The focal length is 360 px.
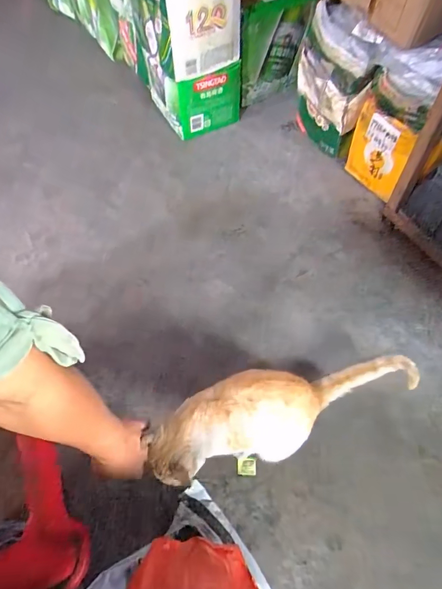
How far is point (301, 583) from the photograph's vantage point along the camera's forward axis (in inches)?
24.61

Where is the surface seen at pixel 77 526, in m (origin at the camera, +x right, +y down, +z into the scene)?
(-0.268, 0.435, 0.683)

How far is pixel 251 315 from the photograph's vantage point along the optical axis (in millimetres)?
912

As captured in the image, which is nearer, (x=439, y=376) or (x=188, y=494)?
(x=188, y=494)

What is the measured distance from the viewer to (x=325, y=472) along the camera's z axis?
2.363 ft

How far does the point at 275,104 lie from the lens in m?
1.308

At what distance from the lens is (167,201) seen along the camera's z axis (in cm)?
112.2

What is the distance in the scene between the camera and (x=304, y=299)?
3.020 feet

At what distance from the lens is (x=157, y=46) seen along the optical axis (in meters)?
1.017

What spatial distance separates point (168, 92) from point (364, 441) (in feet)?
3.636

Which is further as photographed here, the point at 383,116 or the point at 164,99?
the point at 164,99

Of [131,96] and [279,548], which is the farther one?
[131,96]

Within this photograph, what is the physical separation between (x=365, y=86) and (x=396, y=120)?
0.426 feet

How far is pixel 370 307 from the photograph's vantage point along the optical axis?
901 millimetres

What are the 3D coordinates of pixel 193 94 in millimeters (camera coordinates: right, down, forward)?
(-83, -601, 1095)

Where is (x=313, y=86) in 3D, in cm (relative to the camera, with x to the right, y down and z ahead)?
(27.7, -62.1, 108.8)

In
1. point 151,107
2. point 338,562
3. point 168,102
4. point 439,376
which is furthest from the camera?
point 151,107

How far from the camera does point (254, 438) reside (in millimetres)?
593

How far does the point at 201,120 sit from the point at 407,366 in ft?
3.120

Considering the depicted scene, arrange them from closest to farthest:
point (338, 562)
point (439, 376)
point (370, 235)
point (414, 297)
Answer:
point (338, 562)
point (439, 376)
point (414, 297)
point (370, 235)

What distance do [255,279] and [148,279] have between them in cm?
30.5

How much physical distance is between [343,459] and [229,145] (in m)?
1.024

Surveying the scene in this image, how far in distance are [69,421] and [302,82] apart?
1.177m
